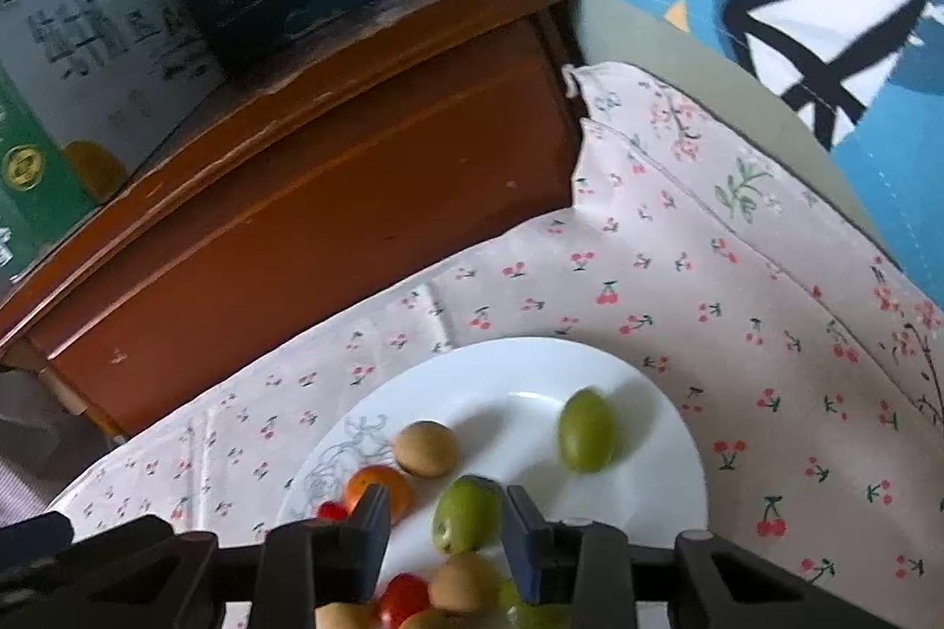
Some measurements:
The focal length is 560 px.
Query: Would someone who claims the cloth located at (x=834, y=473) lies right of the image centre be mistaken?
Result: No
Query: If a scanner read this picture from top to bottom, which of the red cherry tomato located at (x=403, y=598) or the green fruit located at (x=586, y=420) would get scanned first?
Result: The green fruit
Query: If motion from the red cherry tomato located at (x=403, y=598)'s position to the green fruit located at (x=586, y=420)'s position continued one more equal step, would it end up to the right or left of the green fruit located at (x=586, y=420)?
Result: Right
